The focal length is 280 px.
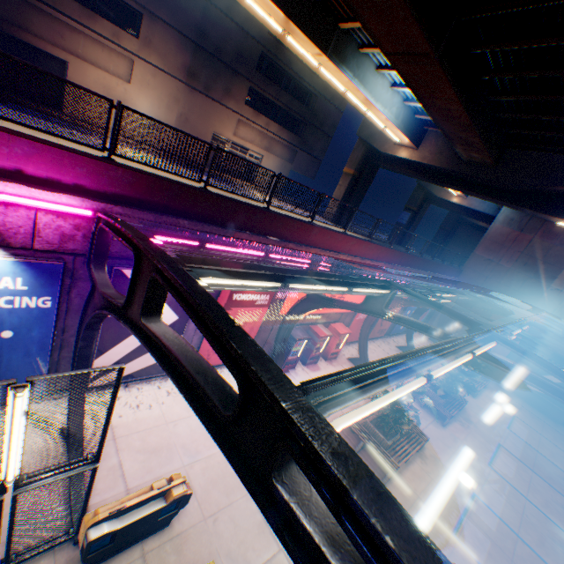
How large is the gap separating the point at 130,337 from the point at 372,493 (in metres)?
9.08

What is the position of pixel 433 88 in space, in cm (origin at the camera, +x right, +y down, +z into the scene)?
(621, -795, 1159)

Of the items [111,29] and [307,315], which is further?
[111,29]

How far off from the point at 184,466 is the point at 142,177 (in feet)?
26.5

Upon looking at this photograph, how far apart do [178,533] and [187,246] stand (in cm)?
707

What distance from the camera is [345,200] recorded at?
86.5 ft

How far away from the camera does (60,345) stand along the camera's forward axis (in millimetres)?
7840

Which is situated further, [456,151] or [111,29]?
[111,29]

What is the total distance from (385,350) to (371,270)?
9.65 metres

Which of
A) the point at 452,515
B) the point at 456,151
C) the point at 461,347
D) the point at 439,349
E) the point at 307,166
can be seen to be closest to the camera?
the point at 439,349

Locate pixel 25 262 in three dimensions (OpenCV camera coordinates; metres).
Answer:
(-5.71, -0.44, 6.29)

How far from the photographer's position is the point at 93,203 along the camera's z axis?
21.1 feet

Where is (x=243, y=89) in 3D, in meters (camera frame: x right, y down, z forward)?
(-3.64, -18.30, 26.80)

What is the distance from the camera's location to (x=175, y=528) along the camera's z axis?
22.6 feet

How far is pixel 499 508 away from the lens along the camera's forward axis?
38.3 feet

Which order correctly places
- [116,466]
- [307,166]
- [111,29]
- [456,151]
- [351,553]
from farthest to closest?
[307,166], [111,29], [456,151], [116,466], [351,553]

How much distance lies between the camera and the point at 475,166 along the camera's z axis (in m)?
18.2

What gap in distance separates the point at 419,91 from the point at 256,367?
1489 cm

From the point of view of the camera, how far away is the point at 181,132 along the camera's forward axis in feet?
24.5

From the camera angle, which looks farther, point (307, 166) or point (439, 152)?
point (307, 166)

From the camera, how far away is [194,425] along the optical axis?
9523 millimetres

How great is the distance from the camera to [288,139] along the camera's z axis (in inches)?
1275

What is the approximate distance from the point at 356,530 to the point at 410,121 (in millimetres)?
22637
